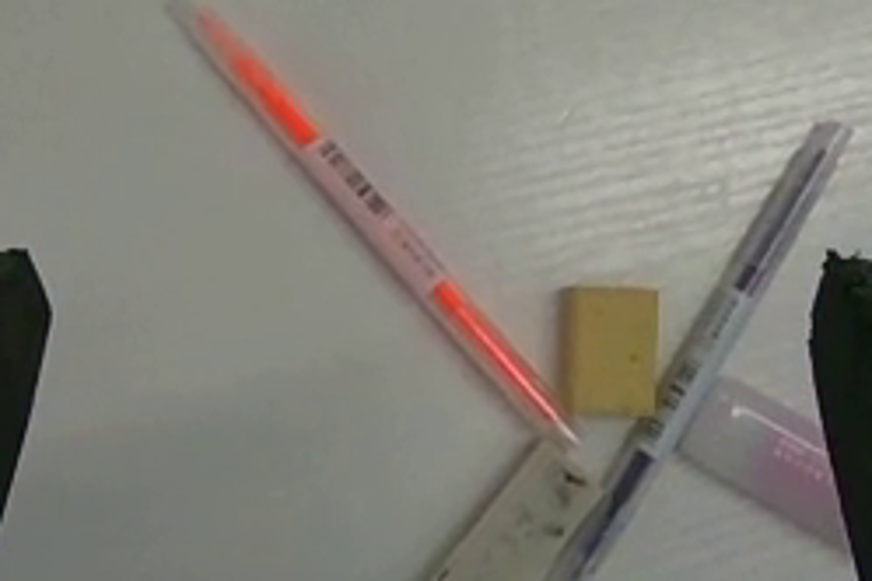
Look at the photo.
Starting at the middle of the photo, does the path to the yellow eraser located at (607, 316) head away from or towards the left border? Answer: Away from
Suppose the image is cut in two down the middle and only the left piece is saved. Is the yellow eraser in the saved piece? Answer: No
